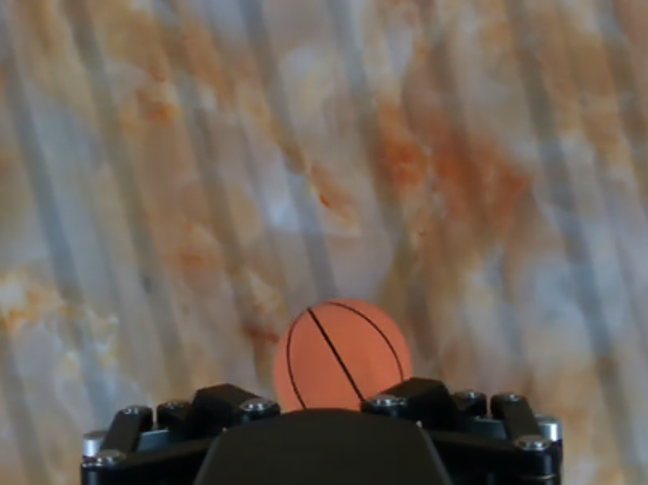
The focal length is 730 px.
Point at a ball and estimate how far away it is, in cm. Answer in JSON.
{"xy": [342, 361], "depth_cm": 29.8}
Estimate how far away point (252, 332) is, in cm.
35.3
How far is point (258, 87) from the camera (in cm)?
34.7
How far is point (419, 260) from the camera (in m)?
0.350
